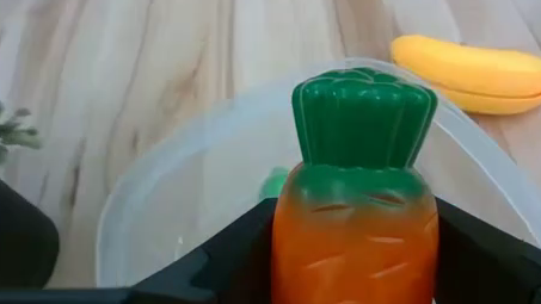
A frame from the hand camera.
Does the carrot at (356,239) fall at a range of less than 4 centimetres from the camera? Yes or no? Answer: No.
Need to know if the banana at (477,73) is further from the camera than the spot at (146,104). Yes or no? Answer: No.
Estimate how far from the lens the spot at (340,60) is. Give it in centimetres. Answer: Maybe 26.1 centimetres.
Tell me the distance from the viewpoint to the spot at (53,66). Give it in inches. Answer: About 12.6 inches.
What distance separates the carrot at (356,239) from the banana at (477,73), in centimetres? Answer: Best guess: 16.6 centimetres.
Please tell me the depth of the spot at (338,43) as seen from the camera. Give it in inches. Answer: It's about 10.6 inches away.
